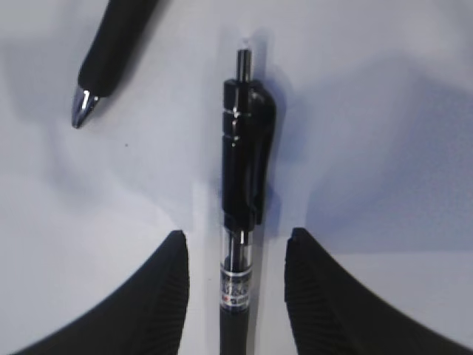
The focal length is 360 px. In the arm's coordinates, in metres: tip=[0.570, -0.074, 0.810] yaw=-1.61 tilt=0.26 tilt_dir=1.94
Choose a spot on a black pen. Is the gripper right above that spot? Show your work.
Black pen: pixel (240, 208)
Where the gripper would land: (235, 237)
Error right in the picture ~ 0.002 m
Error up in the picture ~ 0.012 m
Picture right, in the arm's axes = (cos(yaw), sin(yaw)) = (cos(-1.61), sin(-1.61)) = (-0.039, -0.999)
Picture up, in the arm's axes = (-sin(yaw), cos(yaw)) = (0.999, -0.039)
Move = error right * picture right + error up * picture up = 0.002 * (-0.039, -0.999) + 0.012 * (0.999, -0.039) = (0.012, -0.002) m
New position = tip + move = (0.570, -0.074) + (0.012, -0.002) = (0.582, -0.076) m
Length of the move = sqrt(0.012**2 + (-0.002)**2) = 0.012 m
Lined up (within 0.02 m)? 0.012 < 0.02, so yes
